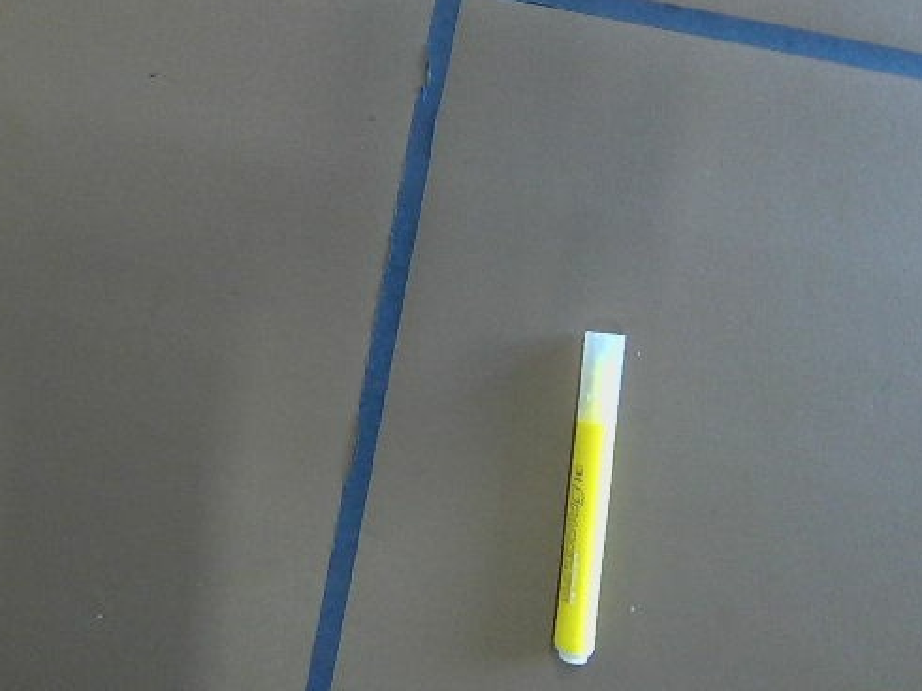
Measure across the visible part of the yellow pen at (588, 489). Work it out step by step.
Real size ≈ 13.4 cm
Opposite edges: (571, 663), (605, 334)
Size in pixels = √((605 − 571)² + (663 − 334)²) = 331 px
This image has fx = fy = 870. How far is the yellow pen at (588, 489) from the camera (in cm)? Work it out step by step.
Depth = focal length × real size / size in pixels = 870 × 13.4 / 331 = 35.2 cm
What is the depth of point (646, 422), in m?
0.353
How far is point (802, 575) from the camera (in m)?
0.357
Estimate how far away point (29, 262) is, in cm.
34.7
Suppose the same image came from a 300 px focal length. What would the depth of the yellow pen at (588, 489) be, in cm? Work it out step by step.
Depth = focal length × real size / size in pixels = 300 × 13.4 / 331 = 12.1 cm
